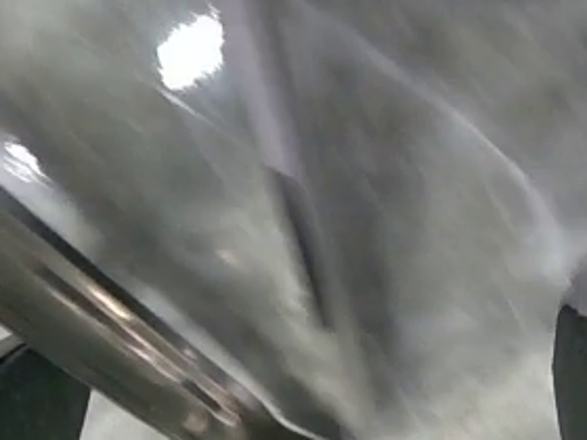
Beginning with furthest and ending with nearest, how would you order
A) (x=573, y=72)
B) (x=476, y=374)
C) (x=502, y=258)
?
(x=476, y=374) > (x=502, y=258) > (x=573, y=72)

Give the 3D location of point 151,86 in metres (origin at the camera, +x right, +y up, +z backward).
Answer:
(-0.020, 0.019, -0.121)

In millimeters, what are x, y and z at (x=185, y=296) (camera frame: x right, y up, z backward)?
(-19, -14, -150)

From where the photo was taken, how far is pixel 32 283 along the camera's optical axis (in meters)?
0.140

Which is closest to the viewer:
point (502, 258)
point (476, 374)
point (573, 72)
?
point (573, 72)

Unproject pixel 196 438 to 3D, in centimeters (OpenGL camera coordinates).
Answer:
(-1.9, -4.4, -16.6)

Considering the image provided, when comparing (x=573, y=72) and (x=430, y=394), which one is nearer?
(x=573, y=72)

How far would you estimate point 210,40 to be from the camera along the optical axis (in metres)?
0.116

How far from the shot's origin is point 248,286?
0.147 metres

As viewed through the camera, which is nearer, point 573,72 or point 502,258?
point 573,72

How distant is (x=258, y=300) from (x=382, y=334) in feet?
0.079

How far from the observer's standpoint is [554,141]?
0.398 ft

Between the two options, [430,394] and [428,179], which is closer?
[428,179]

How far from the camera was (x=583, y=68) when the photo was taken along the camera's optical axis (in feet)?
0.371

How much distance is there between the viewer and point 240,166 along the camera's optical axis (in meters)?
0.130

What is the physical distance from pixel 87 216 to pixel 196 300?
0.083 ft

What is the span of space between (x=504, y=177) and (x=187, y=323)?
0.065 metres

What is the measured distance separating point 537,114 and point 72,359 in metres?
0.085

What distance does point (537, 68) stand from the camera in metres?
0.114

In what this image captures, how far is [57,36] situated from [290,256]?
0.052 m

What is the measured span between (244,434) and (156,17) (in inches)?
3.63

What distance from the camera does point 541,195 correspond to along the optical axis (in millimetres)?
128

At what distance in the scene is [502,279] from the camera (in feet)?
0.462
